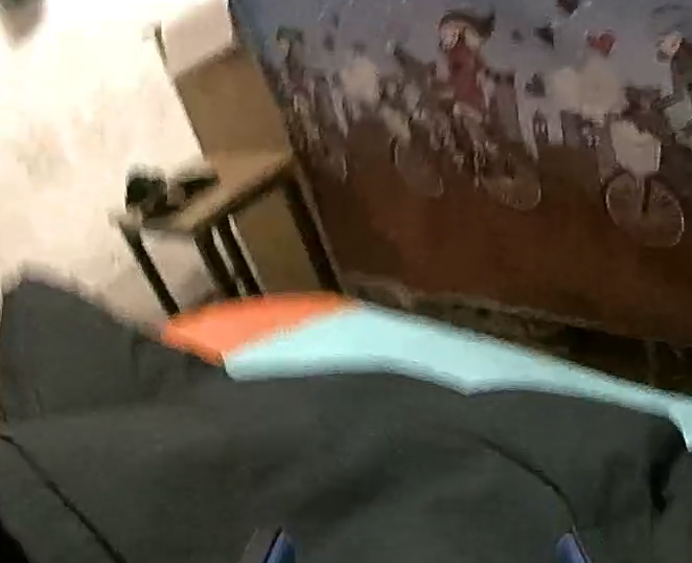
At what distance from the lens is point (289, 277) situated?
1332 millimetres

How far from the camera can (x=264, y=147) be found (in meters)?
1.293

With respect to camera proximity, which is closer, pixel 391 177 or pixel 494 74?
pixel 494 74

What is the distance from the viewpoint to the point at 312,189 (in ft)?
3.729

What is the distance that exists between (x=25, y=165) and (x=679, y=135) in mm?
1866

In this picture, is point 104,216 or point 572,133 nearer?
point 572,133

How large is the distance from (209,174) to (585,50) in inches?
27.25

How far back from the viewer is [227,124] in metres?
1.356

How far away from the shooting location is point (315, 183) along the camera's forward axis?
1.120 m

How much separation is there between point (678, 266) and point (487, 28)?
350 millimetres

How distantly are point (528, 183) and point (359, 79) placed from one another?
28.9cm

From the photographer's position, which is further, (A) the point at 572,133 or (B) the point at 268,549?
(A) the point at 572,133

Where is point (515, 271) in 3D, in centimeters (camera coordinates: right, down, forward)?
(23.5, -1.6, 87.7)

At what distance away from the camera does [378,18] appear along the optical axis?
784 millimetres

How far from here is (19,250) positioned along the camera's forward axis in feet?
6.136

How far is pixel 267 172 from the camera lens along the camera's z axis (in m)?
1.066

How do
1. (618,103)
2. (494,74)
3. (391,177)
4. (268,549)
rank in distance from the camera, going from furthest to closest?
(391,177)
(494,74)
(618,103)
(268,549)

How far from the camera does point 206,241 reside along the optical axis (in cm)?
100.0

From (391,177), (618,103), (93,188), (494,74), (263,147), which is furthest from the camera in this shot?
(93,188)

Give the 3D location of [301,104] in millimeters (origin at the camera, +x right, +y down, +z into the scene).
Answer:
(-77, -291, 1029)

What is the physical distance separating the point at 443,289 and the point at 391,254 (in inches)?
4.33

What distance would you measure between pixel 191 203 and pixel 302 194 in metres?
0.199

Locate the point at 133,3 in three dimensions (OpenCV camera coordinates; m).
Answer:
(-0.736, -0.957, 1.968)
